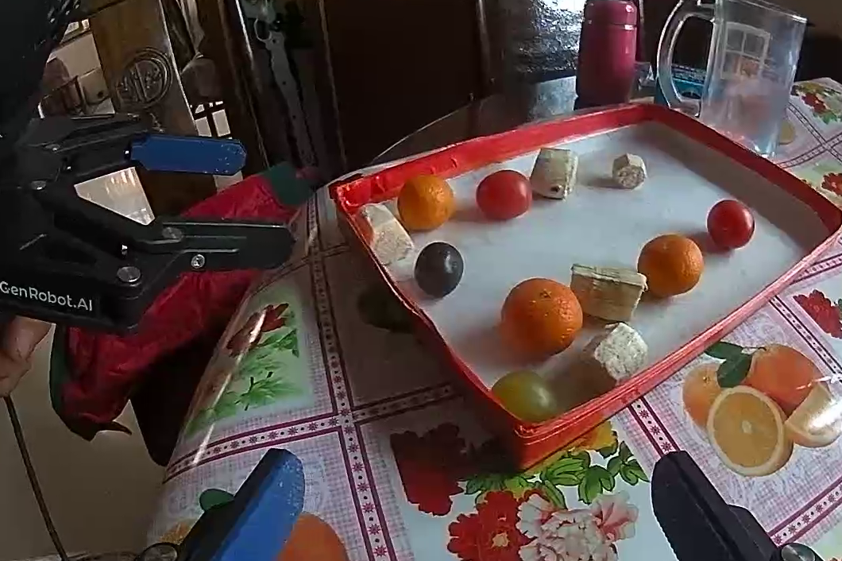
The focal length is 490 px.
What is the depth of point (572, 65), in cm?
75.3
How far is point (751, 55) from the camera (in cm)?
30.6
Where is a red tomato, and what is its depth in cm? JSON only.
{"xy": [504, 195], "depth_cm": 28.8}
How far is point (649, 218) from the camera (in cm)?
30.7
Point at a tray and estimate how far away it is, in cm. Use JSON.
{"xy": [698, 166], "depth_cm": 35.5}
